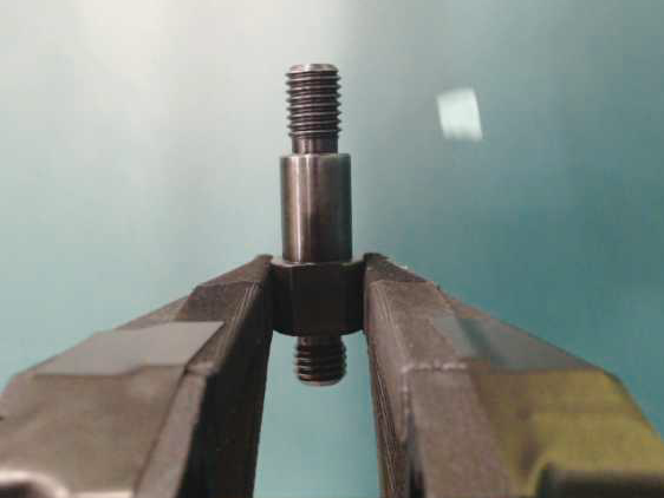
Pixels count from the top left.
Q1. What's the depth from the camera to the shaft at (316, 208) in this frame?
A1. About 15.1 centimetres

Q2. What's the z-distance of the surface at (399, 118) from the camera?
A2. About 23.8 centimetres

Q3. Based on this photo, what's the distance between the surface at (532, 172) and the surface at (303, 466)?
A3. About 10.8 centimetres

